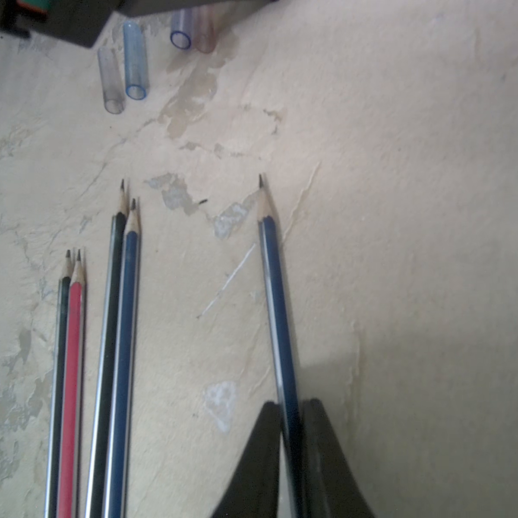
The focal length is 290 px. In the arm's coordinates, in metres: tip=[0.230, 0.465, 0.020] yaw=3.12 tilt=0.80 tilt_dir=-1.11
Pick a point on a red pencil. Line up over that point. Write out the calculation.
Red pencil: at (68, 459)
Where the gripper would land: (297, 421)
Gap right in the picture: about -0.119 m
Gap up in the picture: about -0.030 m
Picture right, in the arm's axes = (cos(yaw), sin(yaw)) = (cos(3.12), sin(3.12)) = (-1.000, 0.022)
Picture up, in the arm's axes = (-sin(yaw), cos(yaw)) = (-0.022, -1.000)
Move = gap right * picture right + gap up * picture up = -0.119 * (-1.000, 0.022) + (-0.030) * (-0.022, -1.000) = (0.120, 0.027) m
New position = tip + move = (0.230, 0.465) + (0.120, 0.027) = (0.350, 0.492) m
Distance to move = sqrt(0.120^2 + 0.027^2) = 0.123 m
Lined up before the move (within 0.02 m)? 0.123 >= 0.02, so no
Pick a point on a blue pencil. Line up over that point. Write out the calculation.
Blue pencil: at (129, 281)
Where the gripper would land: (297, 421)
Gap right in the picture: about -0.089 m
Gap up in the picture: about 0.048 m
Picture right, in the arm's axes = (cos(yaw), sin(yaw)) = (cos(3.12), sin(3.12)) = (-1.000, 0.022)
Picture up, in the arm's axes = (-sin(yaw), cos(yaw)) = (-0.022, -1.000)
Move = gap right * picture right + gap up * picture up = -0.089 * (-1.000, 0.022) + 0.048 * (-0.022, -1.000) = (0.088, -0.050) m
New position = tip + move = (0.230, 0.465) + (0.088, -0.050) = (0.318, 0.415) m
Distance to move = sqrt(0.088^2 + (-0.050)^2) = 0.101 m
Lined up before the move (within 0.02 m)? 0.101 >= 0.02, so no
